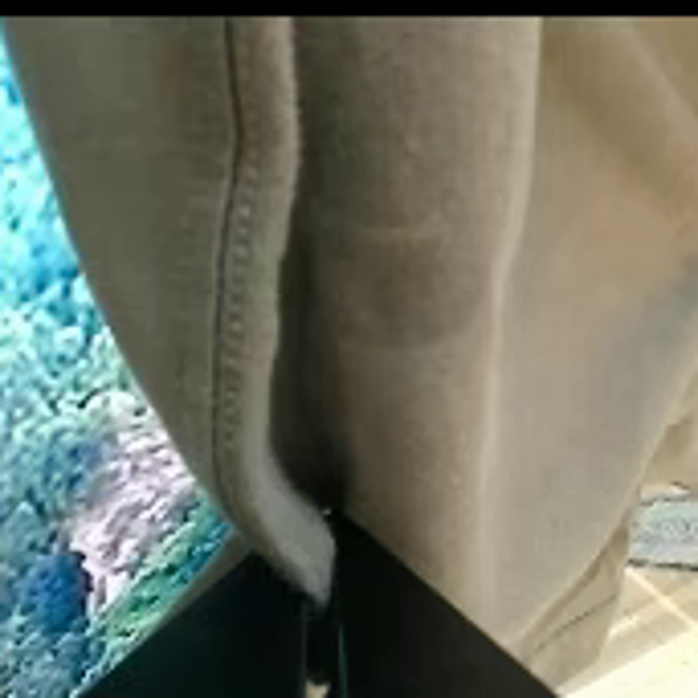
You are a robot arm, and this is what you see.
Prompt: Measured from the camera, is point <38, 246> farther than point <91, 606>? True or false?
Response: false

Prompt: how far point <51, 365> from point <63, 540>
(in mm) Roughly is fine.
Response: The estimated distance from point <63, 540> to point <51, 365> is 40 millimetres.

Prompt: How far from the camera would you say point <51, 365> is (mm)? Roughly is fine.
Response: From the look of it, point <51, 365> is 163 millimetres from the camera.

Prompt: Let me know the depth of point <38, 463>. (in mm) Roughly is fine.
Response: The camera is separated from point <38, 463> by 172 millimetres.

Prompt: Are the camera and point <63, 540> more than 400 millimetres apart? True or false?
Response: false

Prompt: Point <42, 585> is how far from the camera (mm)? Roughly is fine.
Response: The distance from the camera to point <42, 585> is 187 millimetres.

